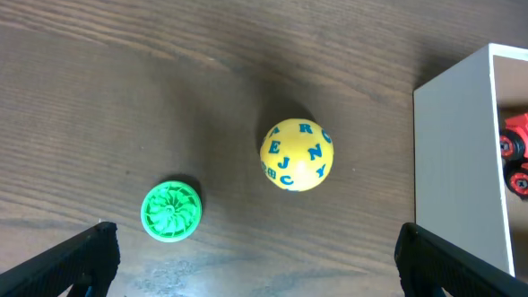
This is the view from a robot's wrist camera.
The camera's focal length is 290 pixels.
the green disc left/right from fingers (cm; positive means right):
-6.9
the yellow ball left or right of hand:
right
